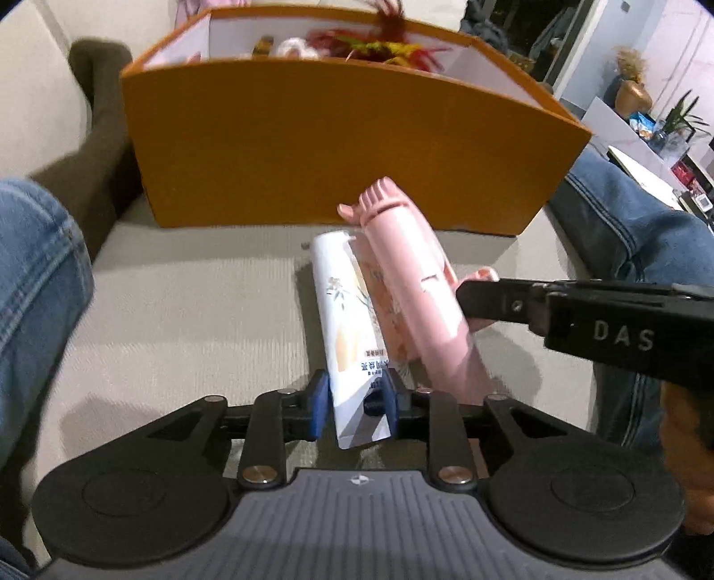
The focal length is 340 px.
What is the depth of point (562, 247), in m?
0.29
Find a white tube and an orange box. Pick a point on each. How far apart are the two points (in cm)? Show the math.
White tube: pixel (346, 321), depth: about 16.2 cm
Orange box: pixel (338, 147), depth: about 17.3 cm
Offset in the image plane: about 9.6 cm
Depth offset = 17.3 - 16.2 = 1.1 cm
Total distance = sqrt(offset in the image plane^2 + depth offset^2) = sqrt(9.6^2 + 1.1^2) = 9.7 cm
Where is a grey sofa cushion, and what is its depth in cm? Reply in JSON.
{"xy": [187, 304], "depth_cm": 18.1}
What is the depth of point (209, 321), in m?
0.18
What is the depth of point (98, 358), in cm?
15.0
